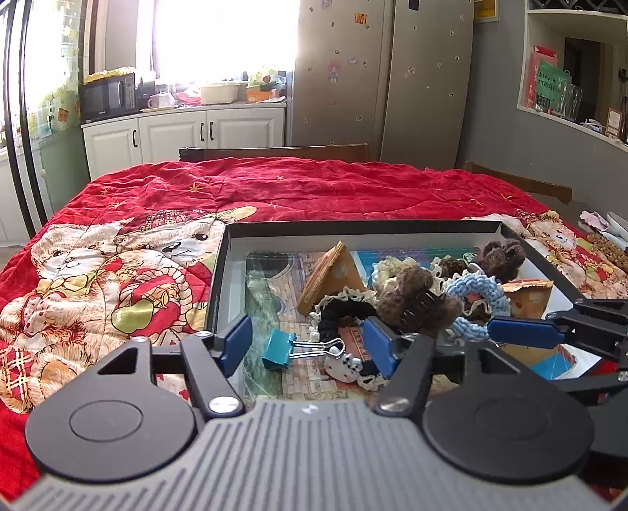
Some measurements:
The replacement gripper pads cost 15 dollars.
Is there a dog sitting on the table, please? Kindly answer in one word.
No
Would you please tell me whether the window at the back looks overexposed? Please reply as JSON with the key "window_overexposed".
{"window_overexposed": true}
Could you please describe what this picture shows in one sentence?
A robot gripper is held in front of a tray of hair ties, a binder clip and other small items on a table with a red festive cloth, with a kitchen in the background.
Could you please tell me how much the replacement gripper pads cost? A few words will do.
15 dollars
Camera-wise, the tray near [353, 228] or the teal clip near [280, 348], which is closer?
The teal clip.
